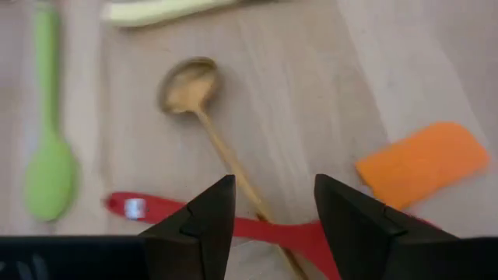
Advance the TCP 40 mm along its approach direction: would it remain short of the slim wooden spoon at pixel 204,114?
1: No
2: Yes
2

From the tips of the fingers, how far forward along the approach axis is the small orange spatula at pixel 422,162?
1: 28 mm
2: 16 mm
1

Compute the up-down displacement of the slim wooden spoon at pixel 204,114 from the gripper's pointing axis in the gripper's own frame. Use millimeters.
14 mm up

